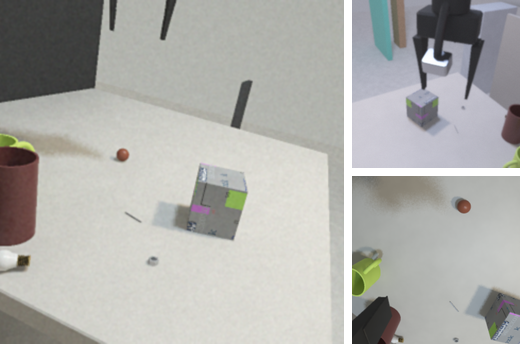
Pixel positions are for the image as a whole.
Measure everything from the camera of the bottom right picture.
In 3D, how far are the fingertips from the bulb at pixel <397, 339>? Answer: Around 0.411 metres, I'd say.
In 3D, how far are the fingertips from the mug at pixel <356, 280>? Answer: Around 0.348 metres, I'd say.
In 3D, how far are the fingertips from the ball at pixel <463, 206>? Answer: Around 0.250 metres, I'd say.
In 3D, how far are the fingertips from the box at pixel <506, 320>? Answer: Around 0.258 metres, I'd say.
